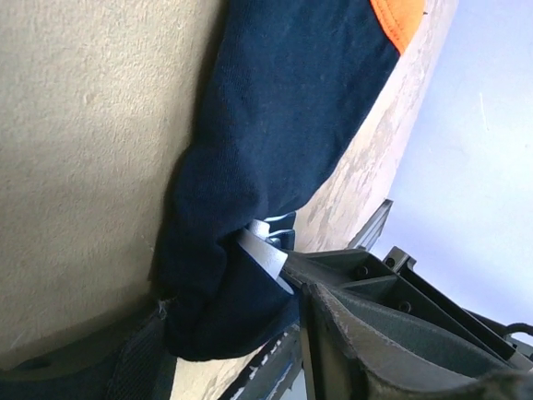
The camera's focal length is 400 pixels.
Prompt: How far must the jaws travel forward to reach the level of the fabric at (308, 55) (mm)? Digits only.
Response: 57

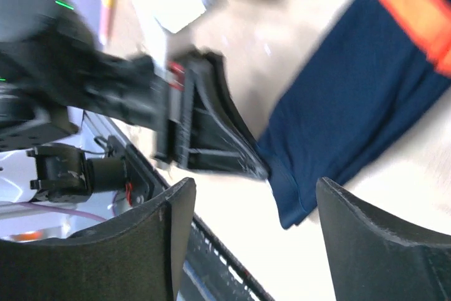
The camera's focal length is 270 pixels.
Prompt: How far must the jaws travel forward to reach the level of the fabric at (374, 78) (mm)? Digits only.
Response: 81

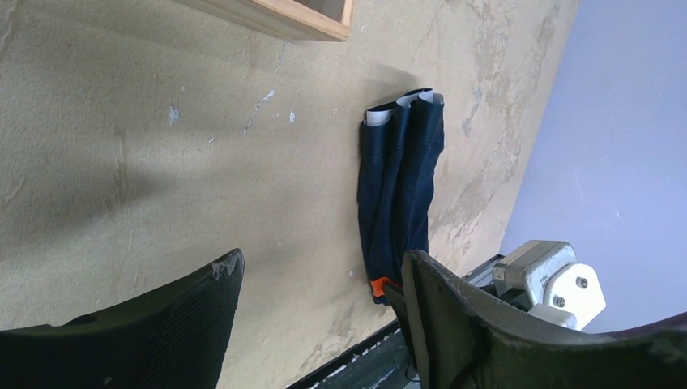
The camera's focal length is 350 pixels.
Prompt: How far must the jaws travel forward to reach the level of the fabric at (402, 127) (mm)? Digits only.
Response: 136

